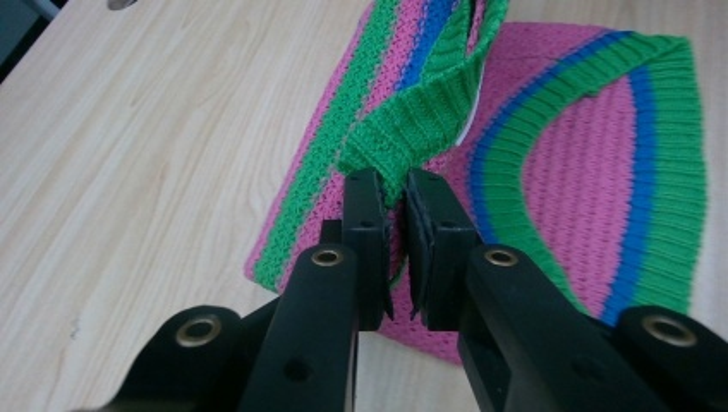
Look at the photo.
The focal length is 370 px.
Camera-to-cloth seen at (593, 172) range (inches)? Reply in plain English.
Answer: The camera is 6.0 in from the cloth seen at (593, 172).
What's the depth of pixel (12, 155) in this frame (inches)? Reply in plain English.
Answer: I'd estimate 11.1 in.
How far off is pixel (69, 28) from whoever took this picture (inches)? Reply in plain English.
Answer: Around 13.6 in.
